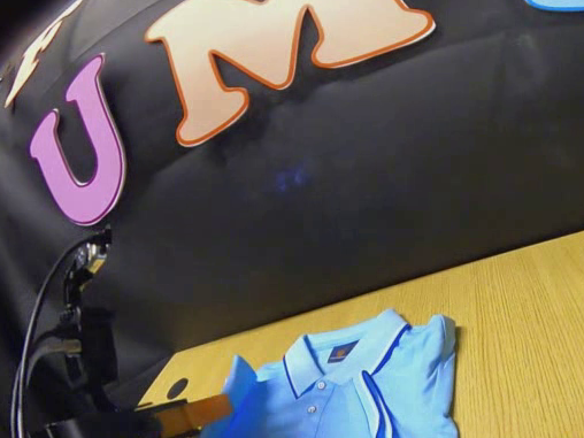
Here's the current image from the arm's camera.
Input: Which is the closer of the two, pixel (x=561, y=314) or pixel (x=383, y=355)?
Output: pixel (x=561, y=314)
Input: Any idea how far pixel (x=385, y=95) is from pixel (x=473, y=187)? Round it.
Output: 0.17 meters
Input: Find the distance between pixel (x=583, y=209) and pixel (x=451, y=435). Round it.
Output: 0.38 meters
Input: Can you tell me whether pixel (x=404, y=207) or pixel (x=451, y=435) is closer to the camera?
Output: pixel (x=451, y=435)
Input: Quick one: depth of pixel (x=385, y=95)? Round it.
Output: 0.41 meters
